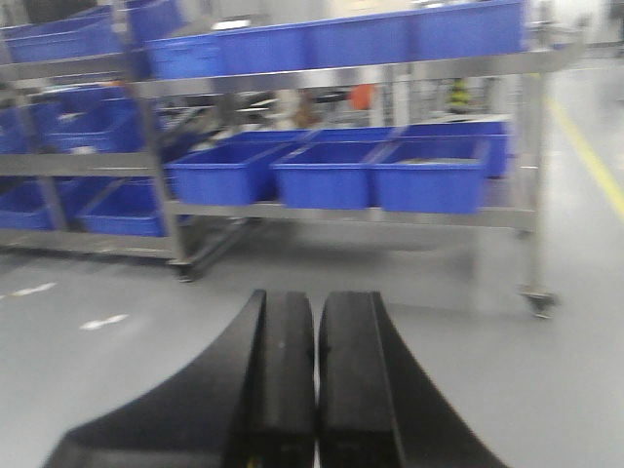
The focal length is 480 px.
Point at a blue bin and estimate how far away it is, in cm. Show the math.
Location: (445, 184)
Edge pixels: (373, 175), (482, 175)
Size in the image = 482 - 373 = 109 px
True size: about 34.4 cm
Depth = focal length * true size / size in the image = 480 * 34.4 / 109 = 151.5 cm
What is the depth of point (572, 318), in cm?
168.2
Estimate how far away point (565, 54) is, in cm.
132.8
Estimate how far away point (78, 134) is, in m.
2.105
